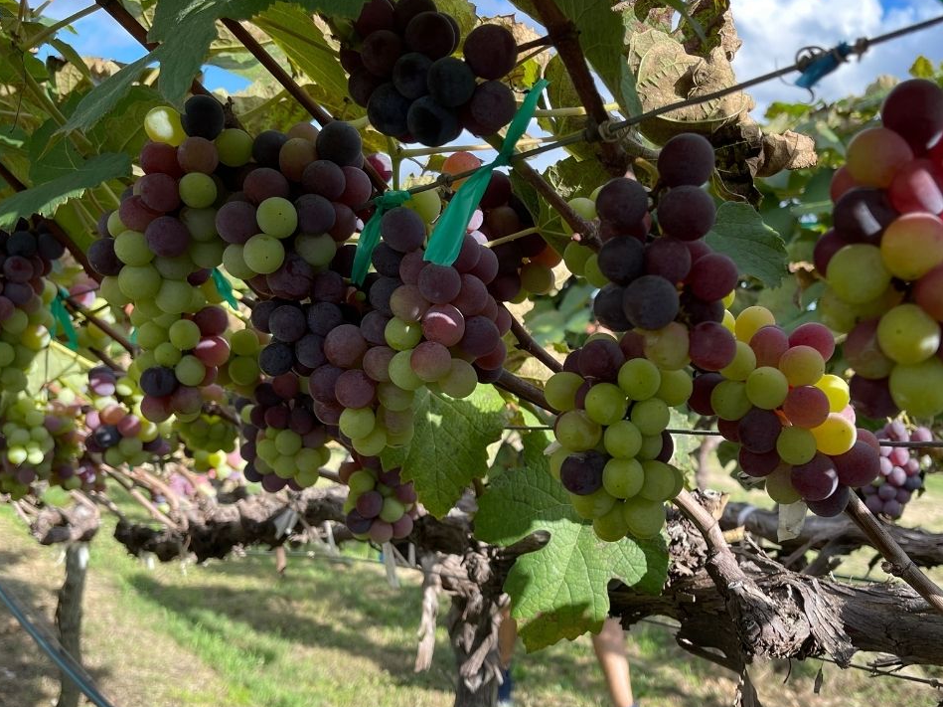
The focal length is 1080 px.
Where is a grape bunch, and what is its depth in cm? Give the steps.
Pixel: (923, 250)
Edge pixels: (903, 409), (940, 88)
Apparent size = sqrt((940 - 903)^2 + (409 - 88)^2) = 323 px
True size: about 11.5 cm
Depth = focal length * true size / apparent size = 1080 * 11.5 / 323 = 38.5 cm
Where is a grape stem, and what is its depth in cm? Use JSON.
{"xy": [556, 36], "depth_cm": 53.8}
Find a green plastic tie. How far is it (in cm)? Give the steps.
Pixel: (477, 185)
Edge pixels: (430, 260), (544, 79)
Apparent size = sqrt((544 - 430)^2 + (260 - 79)^2) = 214 px
True size: about 10.3 cm
Depth = focal length * true size / apparent size = 1080 * 10.3 / 214 = 52.0 cm
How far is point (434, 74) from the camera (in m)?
0.511
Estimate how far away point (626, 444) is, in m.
0.531
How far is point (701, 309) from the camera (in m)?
0.517
